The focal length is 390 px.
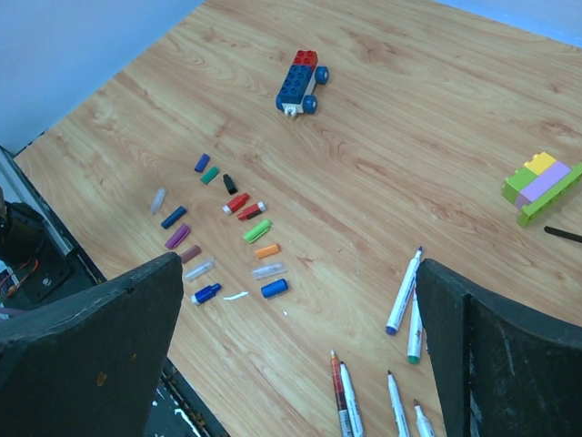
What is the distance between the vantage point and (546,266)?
1.382 ft

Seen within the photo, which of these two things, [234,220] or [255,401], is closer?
[255,401]

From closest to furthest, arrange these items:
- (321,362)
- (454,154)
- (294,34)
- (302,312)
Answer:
(321,362) < (302,312) < (454,154) < (294,34)

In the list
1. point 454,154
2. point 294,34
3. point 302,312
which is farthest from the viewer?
point 294,34

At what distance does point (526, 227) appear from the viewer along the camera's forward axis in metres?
0.447

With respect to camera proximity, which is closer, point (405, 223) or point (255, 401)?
point (255, 401)

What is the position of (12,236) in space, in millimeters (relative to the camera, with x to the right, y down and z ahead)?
(-391, 25, 568)

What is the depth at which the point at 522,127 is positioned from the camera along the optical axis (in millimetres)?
510

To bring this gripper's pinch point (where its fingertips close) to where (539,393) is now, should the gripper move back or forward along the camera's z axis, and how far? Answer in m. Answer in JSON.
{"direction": "back", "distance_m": 0.085}

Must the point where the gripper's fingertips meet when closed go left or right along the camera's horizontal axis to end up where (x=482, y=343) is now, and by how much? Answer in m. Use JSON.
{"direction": "right", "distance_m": 0.041}

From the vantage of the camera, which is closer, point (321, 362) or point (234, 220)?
point (321, 362)

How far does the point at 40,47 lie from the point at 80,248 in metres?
0.424

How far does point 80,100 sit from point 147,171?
13.67 inches

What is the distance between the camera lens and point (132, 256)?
0.583 m

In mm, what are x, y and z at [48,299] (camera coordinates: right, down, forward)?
(-350, 117, 583)

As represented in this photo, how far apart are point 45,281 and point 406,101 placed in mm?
601

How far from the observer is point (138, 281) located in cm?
11.5

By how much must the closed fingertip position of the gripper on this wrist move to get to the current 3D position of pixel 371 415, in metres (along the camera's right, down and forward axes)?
(0.081, 0.189, 0.253)

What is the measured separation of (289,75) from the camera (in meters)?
0.608

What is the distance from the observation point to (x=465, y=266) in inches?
17.57

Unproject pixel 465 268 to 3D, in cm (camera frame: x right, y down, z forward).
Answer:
(20.5, 5.8, 44.6)

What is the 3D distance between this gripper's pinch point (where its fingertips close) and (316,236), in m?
0.369

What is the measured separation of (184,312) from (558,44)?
2.180 feet

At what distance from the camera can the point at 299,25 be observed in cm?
73.2

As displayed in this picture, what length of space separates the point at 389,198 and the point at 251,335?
0.249m

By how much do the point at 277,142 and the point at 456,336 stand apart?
534 millimetres

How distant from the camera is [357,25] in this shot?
27.16 inches
